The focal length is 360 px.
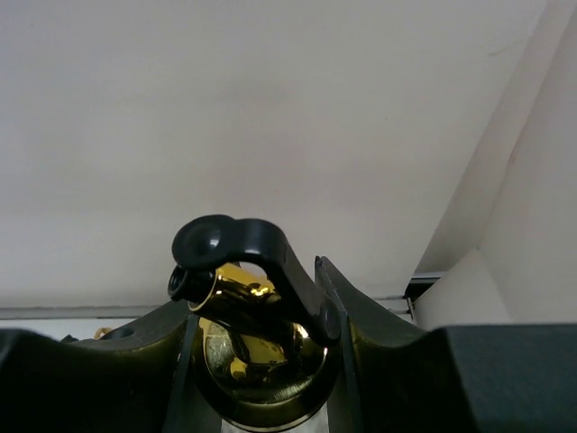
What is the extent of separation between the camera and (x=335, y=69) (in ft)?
1.106

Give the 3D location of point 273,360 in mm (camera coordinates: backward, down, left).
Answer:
(-90, 36, 4)

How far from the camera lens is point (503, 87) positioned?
36.0cm

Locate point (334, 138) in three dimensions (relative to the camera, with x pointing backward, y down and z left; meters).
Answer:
(-0.393, -0.089, -0.048)

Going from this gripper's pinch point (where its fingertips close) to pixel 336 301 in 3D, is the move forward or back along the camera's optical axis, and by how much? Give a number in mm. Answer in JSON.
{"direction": "back", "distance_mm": 53}

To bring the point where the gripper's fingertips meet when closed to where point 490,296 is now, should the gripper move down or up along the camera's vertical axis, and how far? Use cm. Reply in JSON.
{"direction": "down", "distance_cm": 8.8}

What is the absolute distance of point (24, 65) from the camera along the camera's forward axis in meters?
0.319

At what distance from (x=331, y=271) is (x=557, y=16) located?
0.370m

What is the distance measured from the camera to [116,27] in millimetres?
300

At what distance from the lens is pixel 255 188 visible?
1.441 ft

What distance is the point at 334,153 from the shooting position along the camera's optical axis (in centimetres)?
40.8

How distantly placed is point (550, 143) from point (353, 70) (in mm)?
225

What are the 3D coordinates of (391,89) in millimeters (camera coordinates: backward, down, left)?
(-356, -130, -102)

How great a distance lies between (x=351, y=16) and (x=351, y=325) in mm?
304

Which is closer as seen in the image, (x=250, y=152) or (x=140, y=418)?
(x=140, y=418)

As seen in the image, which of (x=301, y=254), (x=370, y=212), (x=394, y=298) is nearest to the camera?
(x=370, y=212)

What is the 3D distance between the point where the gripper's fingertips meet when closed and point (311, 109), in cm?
25.5

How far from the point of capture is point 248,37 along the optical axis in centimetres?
31.2

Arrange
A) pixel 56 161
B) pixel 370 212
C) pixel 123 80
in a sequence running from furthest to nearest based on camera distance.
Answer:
1. pixel 370 212
2. pixel 56 161
3. pixel 123 80

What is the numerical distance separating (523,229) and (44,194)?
0.582m

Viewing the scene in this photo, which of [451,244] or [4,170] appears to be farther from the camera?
[451,244]

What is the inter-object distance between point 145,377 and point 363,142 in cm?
37.7

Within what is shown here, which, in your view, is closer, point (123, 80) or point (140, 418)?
point (140, 418)

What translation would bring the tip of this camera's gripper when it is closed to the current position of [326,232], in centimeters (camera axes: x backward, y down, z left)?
(-35.8, -0.1, -5.7)

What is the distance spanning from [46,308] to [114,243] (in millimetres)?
233

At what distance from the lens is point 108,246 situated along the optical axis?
507 millimetres

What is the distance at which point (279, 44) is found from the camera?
318 millimetres
